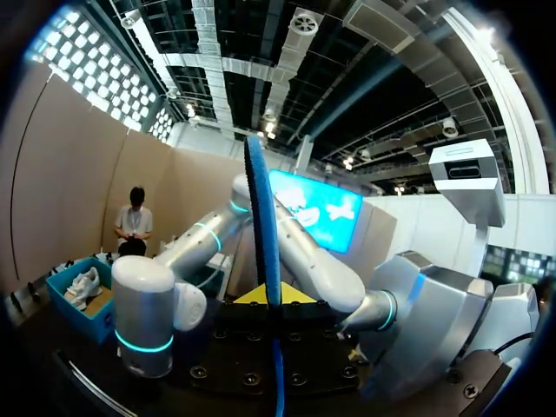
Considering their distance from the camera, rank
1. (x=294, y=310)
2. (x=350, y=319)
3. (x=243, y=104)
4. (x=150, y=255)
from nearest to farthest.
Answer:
(x=294, y=310)
(x=350, y=319)
(x=150, y=255)
(x=243, y=104)

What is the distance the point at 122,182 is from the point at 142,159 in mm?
422

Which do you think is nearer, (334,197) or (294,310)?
(294,310)

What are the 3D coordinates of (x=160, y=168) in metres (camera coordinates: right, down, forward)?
(-1.702, -0.655, 2.251)

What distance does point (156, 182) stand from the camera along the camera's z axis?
2.256 metres

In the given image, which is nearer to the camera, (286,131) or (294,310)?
(294,310)

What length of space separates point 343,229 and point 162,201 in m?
2.410

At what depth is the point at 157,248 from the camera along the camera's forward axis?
7.355ft

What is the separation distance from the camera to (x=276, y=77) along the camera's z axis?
3414mm

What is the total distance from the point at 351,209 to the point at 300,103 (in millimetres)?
4896

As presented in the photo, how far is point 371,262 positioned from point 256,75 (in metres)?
4.539

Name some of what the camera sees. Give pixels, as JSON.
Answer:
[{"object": "insole", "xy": [261, 217]}]

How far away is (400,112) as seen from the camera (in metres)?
3.536

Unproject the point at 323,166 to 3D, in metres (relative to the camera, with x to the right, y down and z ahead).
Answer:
(2.094, -2.063, 7.815)

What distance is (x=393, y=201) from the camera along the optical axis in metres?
2.856

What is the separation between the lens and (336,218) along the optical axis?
1850mm

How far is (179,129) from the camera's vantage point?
22.898 feet

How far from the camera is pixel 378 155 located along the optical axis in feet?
19.253
